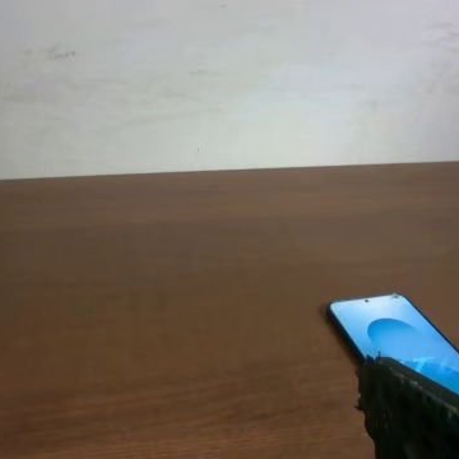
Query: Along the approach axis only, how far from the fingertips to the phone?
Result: 20.2 centimeters
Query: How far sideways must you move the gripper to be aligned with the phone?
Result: 17.1 centimeters to the right
